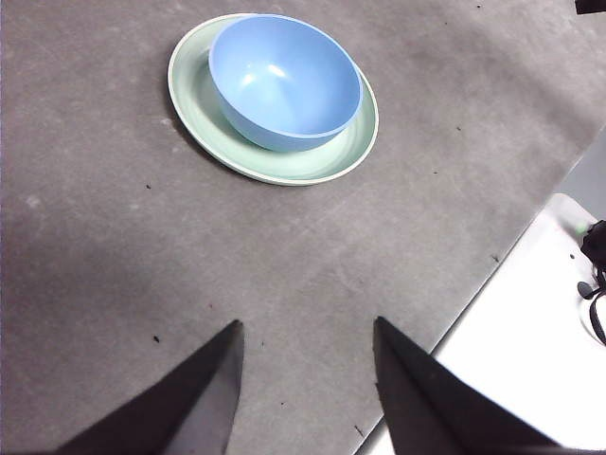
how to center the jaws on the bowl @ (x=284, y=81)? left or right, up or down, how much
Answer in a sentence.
The offset is 1.1 inches to the left and 2.2 inches up.

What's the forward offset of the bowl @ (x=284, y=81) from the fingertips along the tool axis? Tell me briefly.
Still 14.0 inches.

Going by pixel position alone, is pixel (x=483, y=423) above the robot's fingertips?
No.

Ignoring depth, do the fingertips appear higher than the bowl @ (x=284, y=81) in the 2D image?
No.

